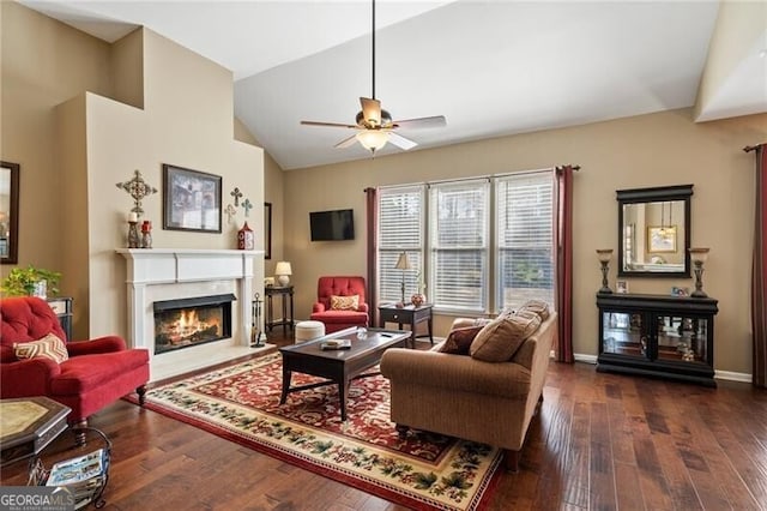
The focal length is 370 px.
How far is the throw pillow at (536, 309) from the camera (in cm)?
315.0
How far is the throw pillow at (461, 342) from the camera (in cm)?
265.0
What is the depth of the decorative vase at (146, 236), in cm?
415.6
